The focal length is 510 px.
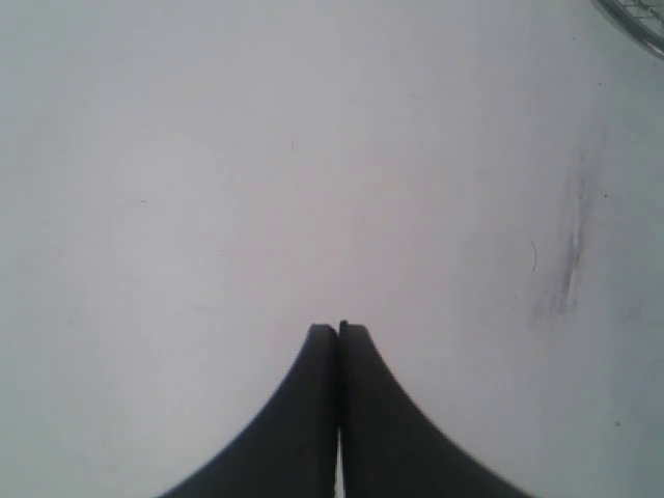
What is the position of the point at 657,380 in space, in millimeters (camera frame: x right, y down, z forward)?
(179, 84, 281)

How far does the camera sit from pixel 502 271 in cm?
28.3

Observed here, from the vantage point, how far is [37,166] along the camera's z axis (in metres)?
0.29

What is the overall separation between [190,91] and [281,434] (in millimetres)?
247

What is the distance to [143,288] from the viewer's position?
286mm

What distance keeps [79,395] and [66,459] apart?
36mm

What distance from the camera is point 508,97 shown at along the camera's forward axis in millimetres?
283

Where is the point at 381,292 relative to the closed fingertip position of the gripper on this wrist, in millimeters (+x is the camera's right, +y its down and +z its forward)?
(27, 5, 165)

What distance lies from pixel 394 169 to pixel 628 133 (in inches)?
5.05

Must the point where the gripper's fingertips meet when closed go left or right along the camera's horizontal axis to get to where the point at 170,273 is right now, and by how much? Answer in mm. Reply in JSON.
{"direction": "left", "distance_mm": 91}

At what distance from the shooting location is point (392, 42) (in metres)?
0.28

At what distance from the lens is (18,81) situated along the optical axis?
0.29 meters

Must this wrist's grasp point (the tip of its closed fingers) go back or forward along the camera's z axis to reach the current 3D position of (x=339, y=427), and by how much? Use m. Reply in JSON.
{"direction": "back", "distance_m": 0.025}

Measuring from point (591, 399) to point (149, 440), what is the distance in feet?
0.80

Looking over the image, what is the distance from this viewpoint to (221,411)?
11.22 inches

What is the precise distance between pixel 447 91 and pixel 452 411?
17.7 cm

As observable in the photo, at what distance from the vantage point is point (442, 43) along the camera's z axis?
0.930 feet

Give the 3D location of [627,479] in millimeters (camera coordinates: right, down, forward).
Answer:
(162, 139, 281)

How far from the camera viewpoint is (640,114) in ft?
0.92

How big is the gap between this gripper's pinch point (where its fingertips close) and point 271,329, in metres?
0.17

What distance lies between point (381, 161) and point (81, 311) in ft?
0.61

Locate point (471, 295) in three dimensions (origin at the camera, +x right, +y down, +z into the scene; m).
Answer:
(0.078, 0.038, 0.283)
